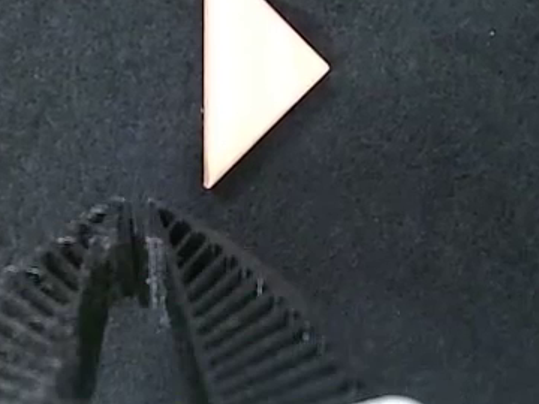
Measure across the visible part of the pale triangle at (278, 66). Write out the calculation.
True size ≈ 2.5 cm
Endpoints: (202, 66), (328, 66)
Size in pixels = 328 - 202 = 126 px
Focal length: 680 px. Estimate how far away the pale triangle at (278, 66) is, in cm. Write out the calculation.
Distance = focal length · true size / size in pixels = 680 · 2.5 / 126 = 13.5 cm
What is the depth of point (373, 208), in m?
0.147
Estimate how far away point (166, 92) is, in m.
0.145
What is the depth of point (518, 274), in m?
0.149
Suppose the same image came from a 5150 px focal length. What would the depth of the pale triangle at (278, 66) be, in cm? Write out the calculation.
Distance = focal length · true size / size in pixels = 5150 · 2.5 / 126 = 102.2 cm
